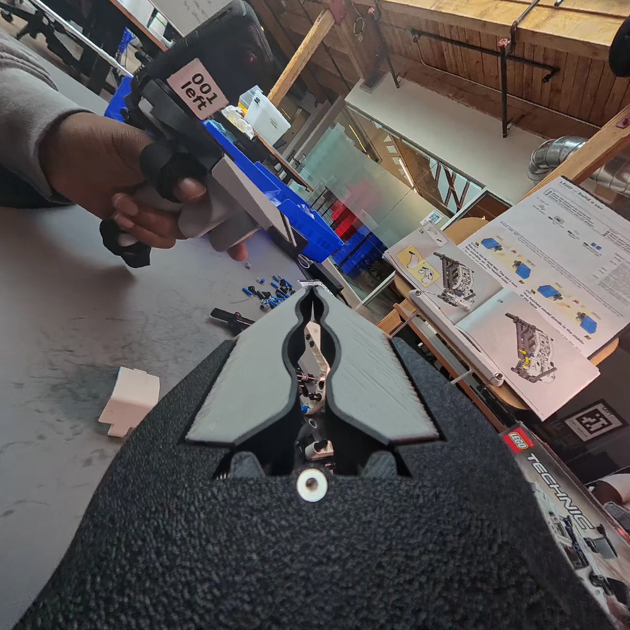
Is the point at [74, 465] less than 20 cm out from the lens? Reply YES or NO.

YES.

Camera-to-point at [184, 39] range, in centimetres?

19.2

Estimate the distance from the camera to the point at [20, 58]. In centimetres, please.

19.1

